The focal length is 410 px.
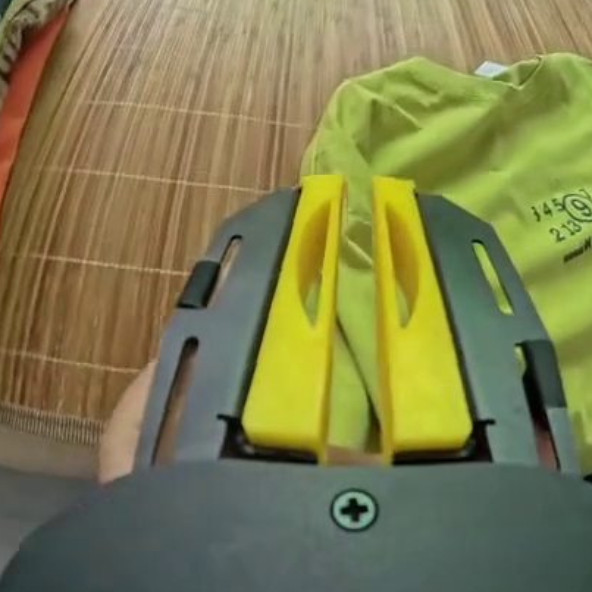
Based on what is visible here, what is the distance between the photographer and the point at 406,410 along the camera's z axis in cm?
7.0

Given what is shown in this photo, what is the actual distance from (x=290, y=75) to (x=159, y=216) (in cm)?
18.8

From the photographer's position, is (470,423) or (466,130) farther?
(466,130)

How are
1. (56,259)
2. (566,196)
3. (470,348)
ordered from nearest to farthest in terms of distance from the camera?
(470,348) < (56,259) < (566,196)

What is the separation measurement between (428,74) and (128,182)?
0.314 m

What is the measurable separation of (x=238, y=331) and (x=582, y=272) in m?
0.374

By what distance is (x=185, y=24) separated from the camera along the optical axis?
355 mm

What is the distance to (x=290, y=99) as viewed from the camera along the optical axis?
0.352 metres

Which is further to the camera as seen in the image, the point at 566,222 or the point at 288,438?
the point at 566,222

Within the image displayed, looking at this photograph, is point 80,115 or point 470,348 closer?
point 470,348

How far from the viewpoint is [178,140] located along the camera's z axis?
1.060 feet

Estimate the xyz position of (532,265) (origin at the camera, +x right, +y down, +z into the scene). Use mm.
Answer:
(206, -19, 327)

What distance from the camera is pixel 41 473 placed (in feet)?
0.816

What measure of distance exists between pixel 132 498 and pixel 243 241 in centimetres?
6.1

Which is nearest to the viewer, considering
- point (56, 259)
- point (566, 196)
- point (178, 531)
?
point (178, 531)

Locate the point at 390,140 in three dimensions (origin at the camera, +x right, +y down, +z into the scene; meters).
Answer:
(0.083, -0.138, 0.344)

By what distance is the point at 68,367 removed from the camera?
26.7 centimetres

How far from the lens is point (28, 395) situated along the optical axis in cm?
25.7

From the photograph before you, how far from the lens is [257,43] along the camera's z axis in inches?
14.27

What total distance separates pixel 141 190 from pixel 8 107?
149 millimetres

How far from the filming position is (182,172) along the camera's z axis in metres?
0.316

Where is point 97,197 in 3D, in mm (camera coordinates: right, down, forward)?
(-156, -69, 299)

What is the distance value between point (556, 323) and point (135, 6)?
52.1 cm
